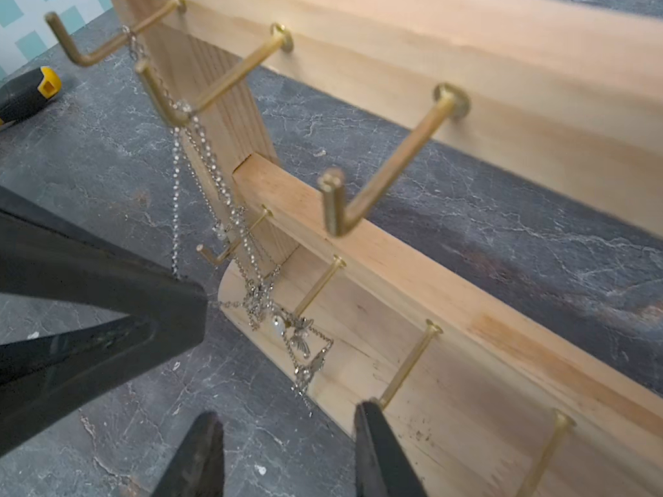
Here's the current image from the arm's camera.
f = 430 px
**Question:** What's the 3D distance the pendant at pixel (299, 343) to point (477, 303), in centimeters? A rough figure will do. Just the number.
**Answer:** 11

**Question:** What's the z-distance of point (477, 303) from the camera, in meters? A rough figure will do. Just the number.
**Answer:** 0.14

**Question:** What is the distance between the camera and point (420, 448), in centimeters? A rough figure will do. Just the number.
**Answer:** 20

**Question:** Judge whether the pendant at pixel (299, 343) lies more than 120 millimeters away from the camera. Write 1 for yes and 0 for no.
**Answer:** 1

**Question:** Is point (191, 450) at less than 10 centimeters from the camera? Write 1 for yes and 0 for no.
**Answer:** 1

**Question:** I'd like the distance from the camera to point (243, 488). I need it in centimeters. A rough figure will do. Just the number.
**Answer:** 21

